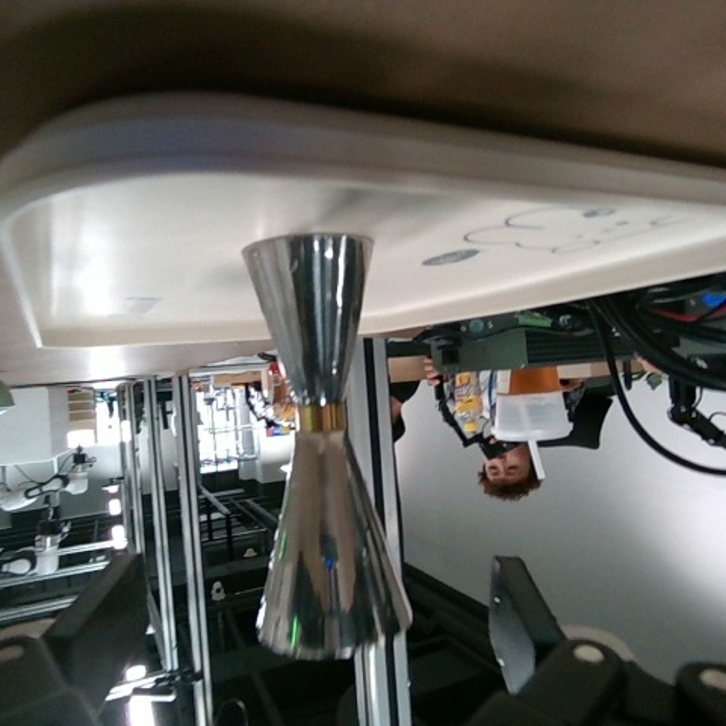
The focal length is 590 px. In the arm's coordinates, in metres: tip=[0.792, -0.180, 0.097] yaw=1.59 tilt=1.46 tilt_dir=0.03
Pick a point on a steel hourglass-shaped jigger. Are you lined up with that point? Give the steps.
Steel hourglass-shaped jigger: at (319, 439)
Going straight down, the gripper lands at: (316, 572)
Offset right in the picture ≈ 0.004 m
Offset up in the picture ≈ -0.009 m (measured parallel to the ground, though from here the point appears above the landing spot)
Picture right, in the arm's axes = (cos(yaw), sin(yaw)) = (cos(1.59), sin(1.59)) = (-0.019, 1.000)
Picture up, in the arm's axes = (-sin(yaw), cos(yaw)) = (-1.000, -0.019)
Move = offset right × picture right + offset up × picture up = 0.004 × (-0.019, 1.000) + (-0.009) × (-1.000, -0.019) = (0.009, 0.004) m
New position = tip + move = (0.792, -0.180) + (0.009, 0.004) = (0.801, -0.176) m
Distance to move = √(0.009² + 0.004²) = 0.010 m
Lined up (within 0.02 m)? 0.010 < 0.02, so yes
